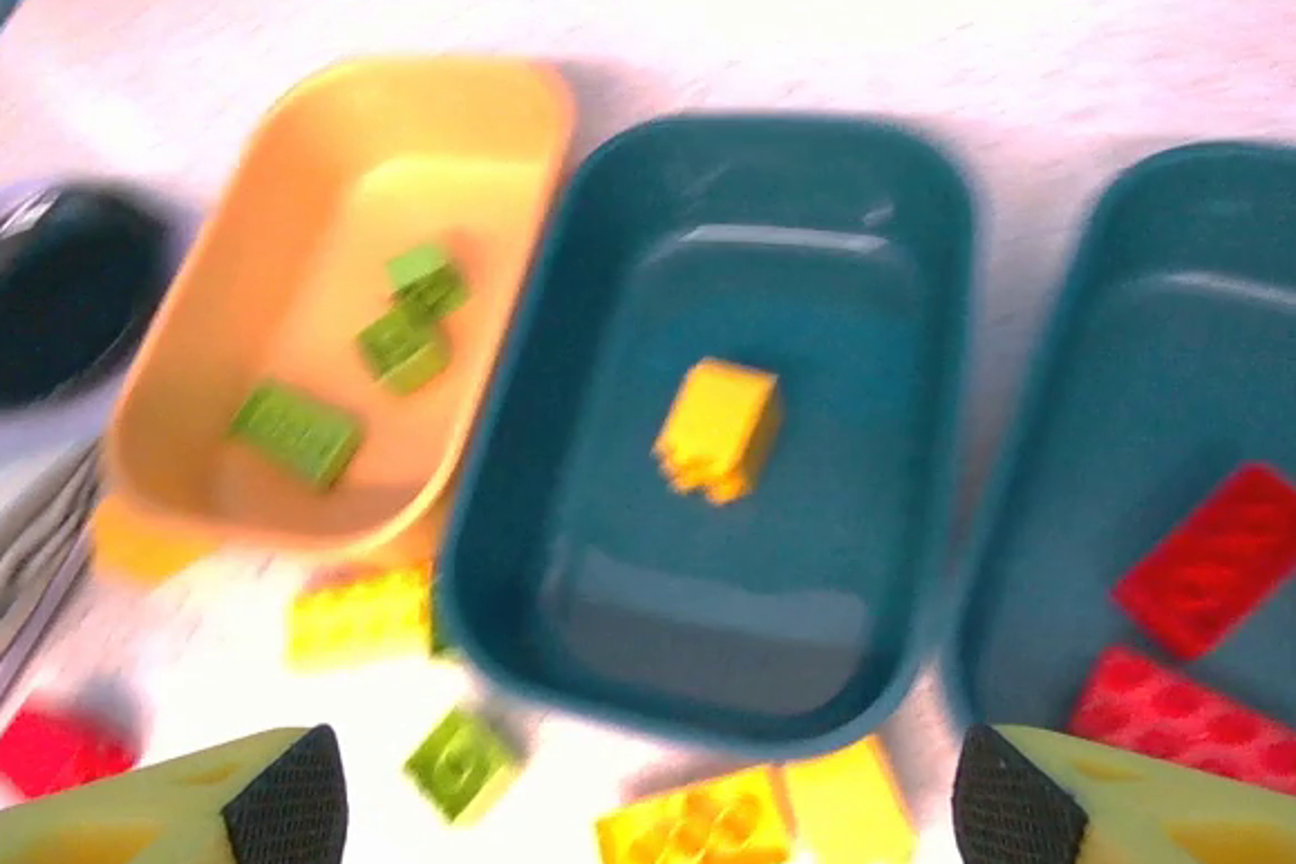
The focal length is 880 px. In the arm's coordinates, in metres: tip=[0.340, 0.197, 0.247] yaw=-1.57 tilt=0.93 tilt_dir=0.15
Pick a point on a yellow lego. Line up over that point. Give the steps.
Yellow lego: at (715, 437)
Where the gripper would land: (784, 841)
Offset right in the image ≈ -0.014 m
Offset up in the image ≈ 0.139 m
Image right, in the arm's axes = (cos(yaw), sin(yaw)) = (cos(-1.57), sin(-1.57)) = (0.001, -1.000)
Image up, in the arm's axes = (-sin(yaw), cos(yaw)) = (1.000, 0.001)
Move = offset right · image right + offset up · image up = -0.014 · (0.001, -1.000) + 0.139 · (1.000, 0.001) = (0.139, 0.014) m
Goal = tip + move = (0.340, 0.197) + (0.139, 0.014) = (0.479, 0.211) m
Distance to move = √(0.139² + 0.014²) = 0.140 m
Already lined up (within 0.02 m)? 0.140 ≥ 0.02, so no
